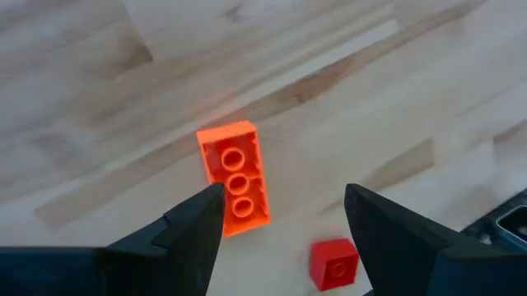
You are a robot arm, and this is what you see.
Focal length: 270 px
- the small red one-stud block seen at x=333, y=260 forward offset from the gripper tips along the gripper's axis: 67 millimetres
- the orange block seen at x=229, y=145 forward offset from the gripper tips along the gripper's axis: 45 millimetres
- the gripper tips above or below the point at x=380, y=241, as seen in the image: above
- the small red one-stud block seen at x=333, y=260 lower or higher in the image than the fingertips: lower
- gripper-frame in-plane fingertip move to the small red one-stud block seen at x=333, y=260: 43 millimetres right, 94 millimetres down
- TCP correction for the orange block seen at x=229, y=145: 30 millimetres left, 7 millimetres up
